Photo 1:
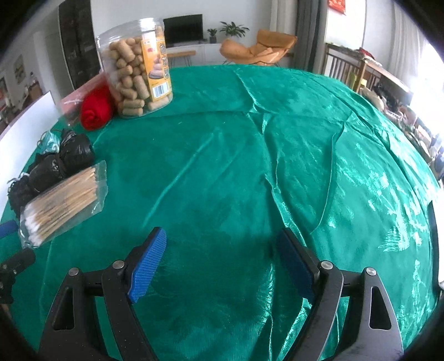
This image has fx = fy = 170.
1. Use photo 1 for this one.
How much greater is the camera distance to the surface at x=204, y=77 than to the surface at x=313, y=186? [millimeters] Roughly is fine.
198 millimeters.
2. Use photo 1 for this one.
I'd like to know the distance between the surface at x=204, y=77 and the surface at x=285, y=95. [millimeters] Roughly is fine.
191 millimeters.
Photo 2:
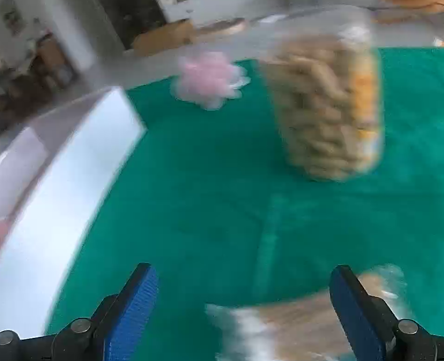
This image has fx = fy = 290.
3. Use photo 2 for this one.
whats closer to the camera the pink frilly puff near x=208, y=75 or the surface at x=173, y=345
The surface at x=173, y=345.
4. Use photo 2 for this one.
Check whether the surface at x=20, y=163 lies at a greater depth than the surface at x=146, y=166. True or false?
True.
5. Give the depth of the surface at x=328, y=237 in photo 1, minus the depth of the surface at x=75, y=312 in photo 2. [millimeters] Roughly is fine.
-188 millimeters.
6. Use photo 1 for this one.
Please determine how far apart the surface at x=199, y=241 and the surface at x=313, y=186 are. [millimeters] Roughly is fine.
112 millimeters.
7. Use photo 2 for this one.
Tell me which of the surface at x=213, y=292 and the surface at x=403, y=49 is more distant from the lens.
The surface at x=403, y=49.
